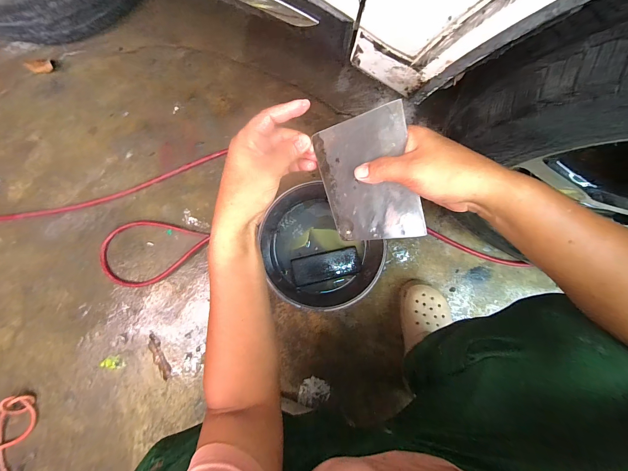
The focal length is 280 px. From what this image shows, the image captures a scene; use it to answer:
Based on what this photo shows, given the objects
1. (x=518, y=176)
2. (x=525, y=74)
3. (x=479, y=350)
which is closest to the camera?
(x=518, y=176)

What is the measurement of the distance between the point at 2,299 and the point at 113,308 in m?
0.297

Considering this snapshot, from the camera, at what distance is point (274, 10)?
0.899 ft

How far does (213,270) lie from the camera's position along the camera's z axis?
0.318 meters

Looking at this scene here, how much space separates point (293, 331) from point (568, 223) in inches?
23.70

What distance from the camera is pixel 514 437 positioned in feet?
0.992

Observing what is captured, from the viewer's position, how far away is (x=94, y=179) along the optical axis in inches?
29.01

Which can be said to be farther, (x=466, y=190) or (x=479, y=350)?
(x=479, y=350)

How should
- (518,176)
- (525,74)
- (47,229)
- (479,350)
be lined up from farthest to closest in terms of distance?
1. (47,229)
2. (479,350)
3. (525,74)
4. (518,176)

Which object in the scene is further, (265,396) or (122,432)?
(122,432)

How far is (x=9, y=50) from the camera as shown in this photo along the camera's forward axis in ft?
2.365

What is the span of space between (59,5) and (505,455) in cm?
116.2

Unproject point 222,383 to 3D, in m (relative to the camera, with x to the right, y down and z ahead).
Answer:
(-0.111, 0.179, 0.337)

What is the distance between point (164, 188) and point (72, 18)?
44.5 cm

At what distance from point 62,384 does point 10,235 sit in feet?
1.334

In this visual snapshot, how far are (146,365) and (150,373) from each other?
0.023 metres

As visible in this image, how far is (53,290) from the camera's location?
0.711m

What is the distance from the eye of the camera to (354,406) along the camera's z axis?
72.6 centimetres

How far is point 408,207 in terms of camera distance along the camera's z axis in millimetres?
302

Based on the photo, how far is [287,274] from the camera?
0.578 metres

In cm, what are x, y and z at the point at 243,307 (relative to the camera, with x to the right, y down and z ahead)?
(-8.4, 8.5, 32.9)

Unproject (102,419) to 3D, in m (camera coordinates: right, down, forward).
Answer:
(-0.556, 0.486, 0.735)

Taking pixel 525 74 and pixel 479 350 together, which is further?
pixel 479 350
